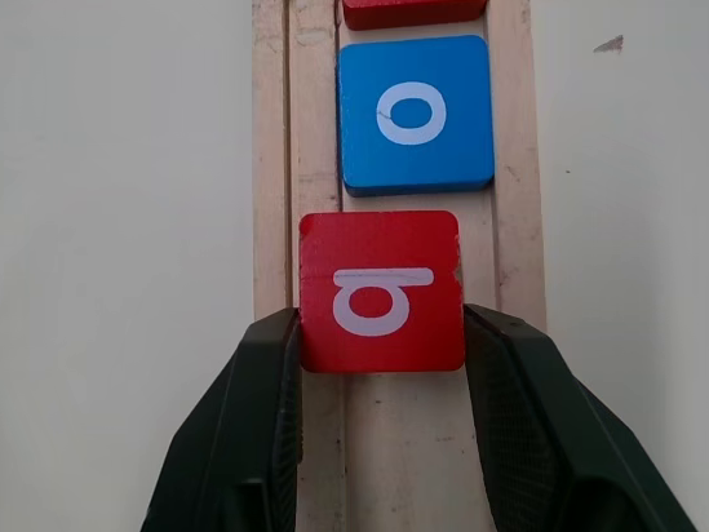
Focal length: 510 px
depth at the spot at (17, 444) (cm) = 12.9
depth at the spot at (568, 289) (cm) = 12.3
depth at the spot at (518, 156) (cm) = 11.9
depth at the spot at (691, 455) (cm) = 12.5
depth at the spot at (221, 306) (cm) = 12.7
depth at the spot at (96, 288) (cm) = 13.1
